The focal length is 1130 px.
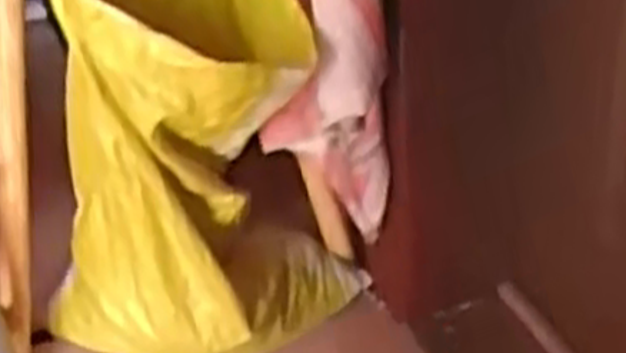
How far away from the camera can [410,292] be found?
1.65 metres

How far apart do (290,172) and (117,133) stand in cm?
28.8

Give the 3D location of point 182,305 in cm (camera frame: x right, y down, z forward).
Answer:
(-15.9, 15.7, 140.1)

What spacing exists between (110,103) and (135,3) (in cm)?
15.7

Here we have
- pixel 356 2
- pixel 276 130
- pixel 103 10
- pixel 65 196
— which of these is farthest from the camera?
pixel 65 196

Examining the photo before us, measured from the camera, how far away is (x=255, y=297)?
1.45 meters

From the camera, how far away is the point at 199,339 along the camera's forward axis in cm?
144.1

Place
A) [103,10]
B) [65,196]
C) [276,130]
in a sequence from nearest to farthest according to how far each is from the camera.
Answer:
1. [103,10]
2. [276,130]
3. [65,196]

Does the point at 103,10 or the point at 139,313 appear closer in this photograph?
the point at 103,10

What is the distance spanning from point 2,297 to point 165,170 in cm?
36.4

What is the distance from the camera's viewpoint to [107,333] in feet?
4.91

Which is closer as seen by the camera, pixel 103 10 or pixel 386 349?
pixel 103 10

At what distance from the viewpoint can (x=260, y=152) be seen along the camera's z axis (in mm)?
1356

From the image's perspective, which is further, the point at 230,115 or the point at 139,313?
the point at 139,313

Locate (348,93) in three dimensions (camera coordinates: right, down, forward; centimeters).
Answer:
(4.0, -9.4, 128.1)

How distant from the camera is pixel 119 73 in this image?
42.30 inches

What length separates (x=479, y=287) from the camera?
163.5cm

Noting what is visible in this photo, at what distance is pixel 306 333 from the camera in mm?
1506

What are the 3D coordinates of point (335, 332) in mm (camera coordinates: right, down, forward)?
(30, 206, 1513)

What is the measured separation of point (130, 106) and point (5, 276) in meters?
0.45

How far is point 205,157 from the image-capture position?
125.8cm

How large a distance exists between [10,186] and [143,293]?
22.8cm

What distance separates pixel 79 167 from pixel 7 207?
0.629ft
